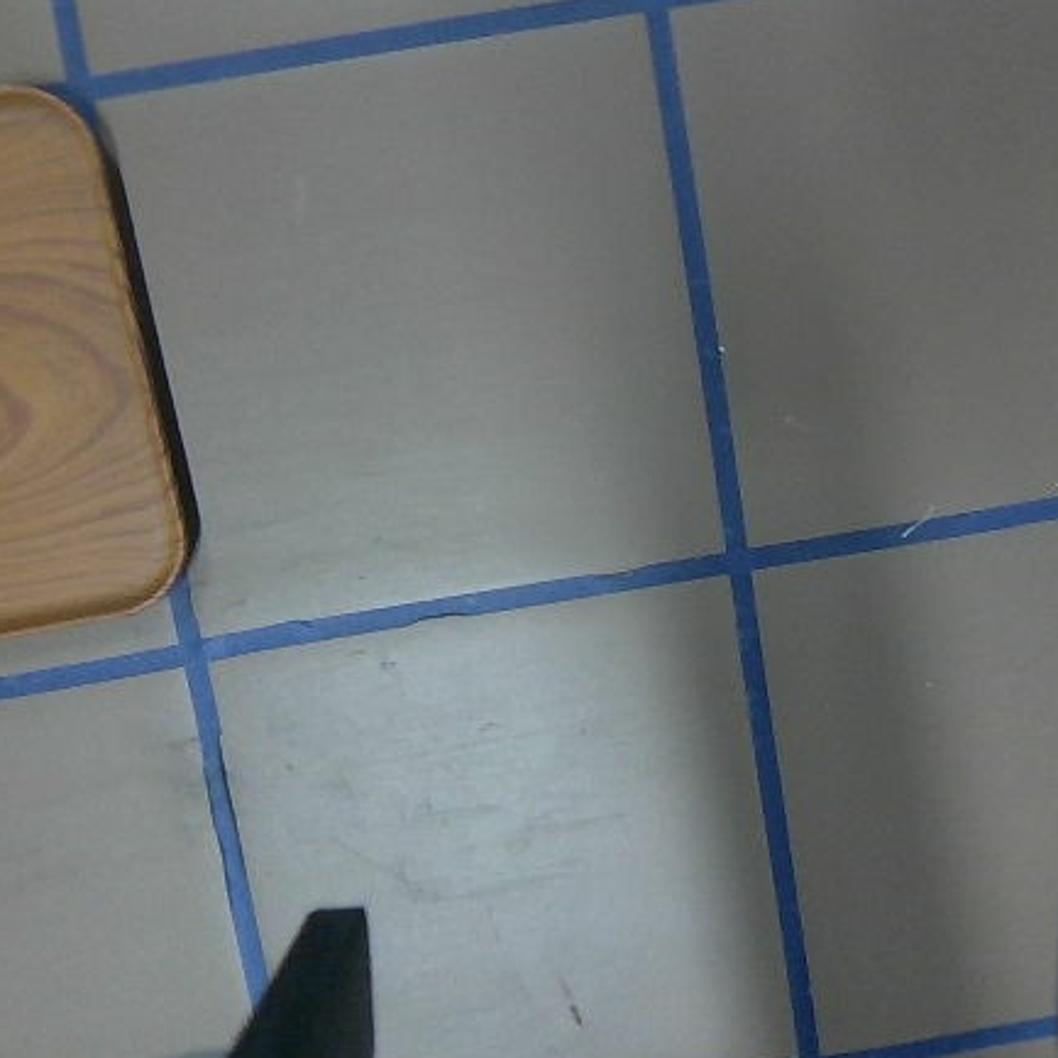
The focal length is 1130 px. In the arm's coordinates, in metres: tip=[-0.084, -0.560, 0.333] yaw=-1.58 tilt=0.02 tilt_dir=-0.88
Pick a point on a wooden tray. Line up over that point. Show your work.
Wooden tray: at (3, 458)
Where the gripper would land: (638, 584)
Error right in the picture ≈ -0.269 m
Error up in the picture ≈ 0.059 m
Picture right, in the arm's axes = (cos(yaw), sin(yaw)) = (cos(-1.58), sin(-1.58)) = (-0.009, -1.000)
Picture up, in the arm's axes = (-sin(yaw), cos(yaw)) = (1.000, -0.009)
Move = error right × picture right + error up × picture up = -0.269 × (-0.009, -1.000) + 0.059 × (1.000, -0.009) = (0.061, 0.268) m
Goal = tip + move = (-0.084, -0.560) + (0.061, 0.268) = (-0.023, -0.292) m
Length of the move = √(0.061² + 0.268²) = 0.275 m
Lined up before the move (within 0.02 m)? 0.275 ≥ 0.02, so no
